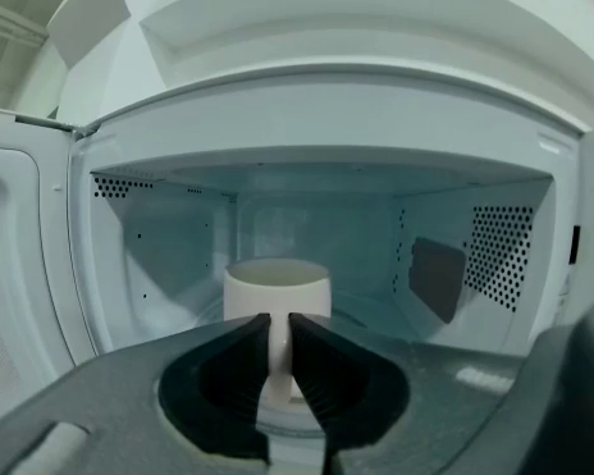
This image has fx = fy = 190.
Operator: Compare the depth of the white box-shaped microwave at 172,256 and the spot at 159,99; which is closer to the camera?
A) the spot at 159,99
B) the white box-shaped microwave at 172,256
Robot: A) the spot at 159,99
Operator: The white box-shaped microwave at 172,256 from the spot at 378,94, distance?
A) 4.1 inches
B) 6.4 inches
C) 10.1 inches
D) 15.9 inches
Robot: C) 10.1 inches
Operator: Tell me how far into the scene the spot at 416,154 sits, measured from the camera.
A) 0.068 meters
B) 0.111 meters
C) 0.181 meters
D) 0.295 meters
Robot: A) 0.068 meters
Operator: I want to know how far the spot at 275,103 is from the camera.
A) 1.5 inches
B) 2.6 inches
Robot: B) 2.6 inches
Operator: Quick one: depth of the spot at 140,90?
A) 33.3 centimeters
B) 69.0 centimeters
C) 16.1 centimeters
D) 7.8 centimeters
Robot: A) 33.3 centimeters
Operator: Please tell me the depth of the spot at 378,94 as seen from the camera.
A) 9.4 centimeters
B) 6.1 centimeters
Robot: B) 6.1 centimeters
